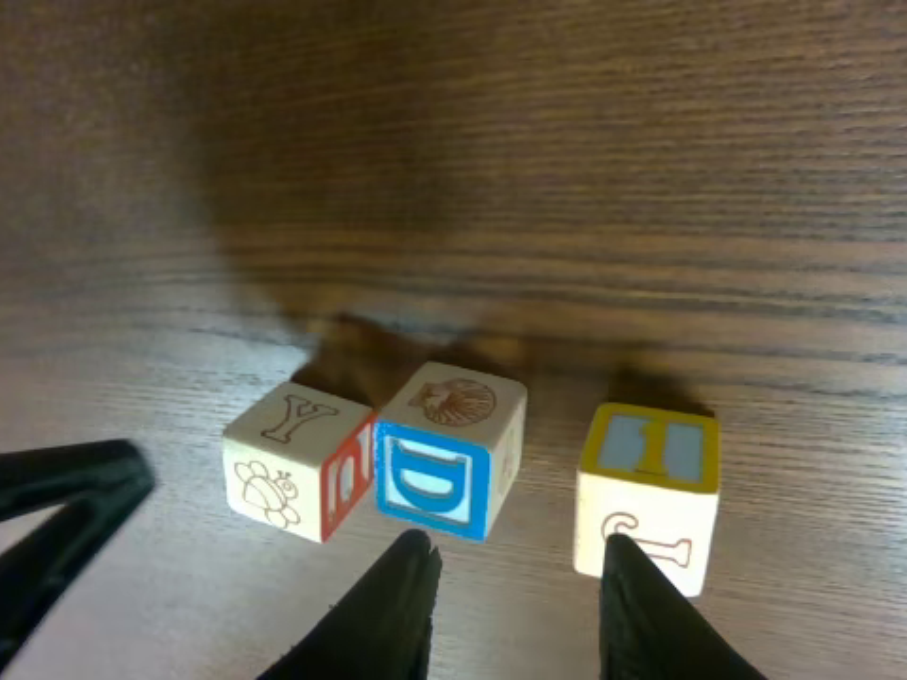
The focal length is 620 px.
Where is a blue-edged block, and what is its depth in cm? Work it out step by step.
Position in the image: (431, 469)
Edge pixels: (376, 466), (487, 495)
Span in pixels = √((487 − 376)² + (495 − 466)²) = 115 px
Physical span ≈ 2.9 cm
Distance from the camera = focal length × physical span / span in pixels = 620 × 2.9 / 115 = 15.6 cm
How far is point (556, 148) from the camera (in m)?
0.135
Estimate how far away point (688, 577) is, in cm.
13.6
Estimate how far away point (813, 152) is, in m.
0.120
